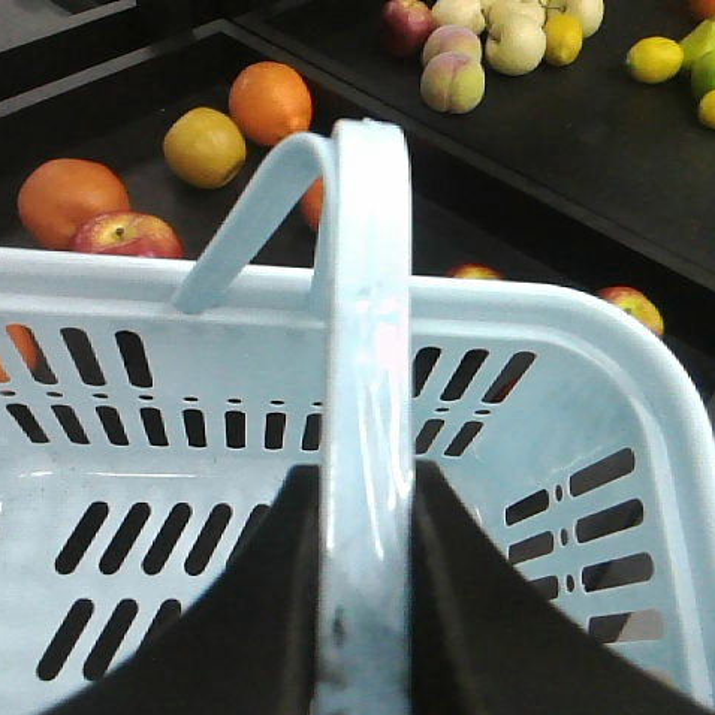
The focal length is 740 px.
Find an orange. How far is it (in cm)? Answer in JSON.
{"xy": [66, 193], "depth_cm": 65.8}
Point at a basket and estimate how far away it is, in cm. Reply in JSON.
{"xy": [83, 486], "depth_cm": 33.9}
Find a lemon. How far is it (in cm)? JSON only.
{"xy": [654, 60], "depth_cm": 101.6}
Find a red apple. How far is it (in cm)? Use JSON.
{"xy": [115, 232], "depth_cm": 62.3}
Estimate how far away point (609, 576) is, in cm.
26.4
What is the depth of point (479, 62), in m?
0.960
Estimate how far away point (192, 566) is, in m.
0.333
